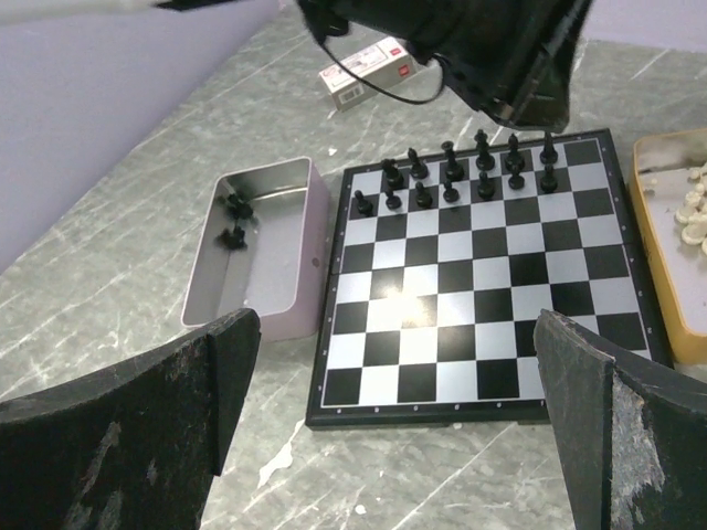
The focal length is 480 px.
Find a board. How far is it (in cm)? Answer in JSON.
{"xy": [452, 269], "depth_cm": 42.9}
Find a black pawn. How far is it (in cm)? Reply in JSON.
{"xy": [485, 159], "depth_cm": 48.1}
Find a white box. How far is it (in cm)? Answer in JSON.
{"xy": [380, 63], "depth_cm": 60.4}
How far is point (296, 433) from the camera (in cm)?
40.0
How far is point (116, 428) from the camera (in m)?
0.080
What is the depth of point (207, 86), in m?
0.751
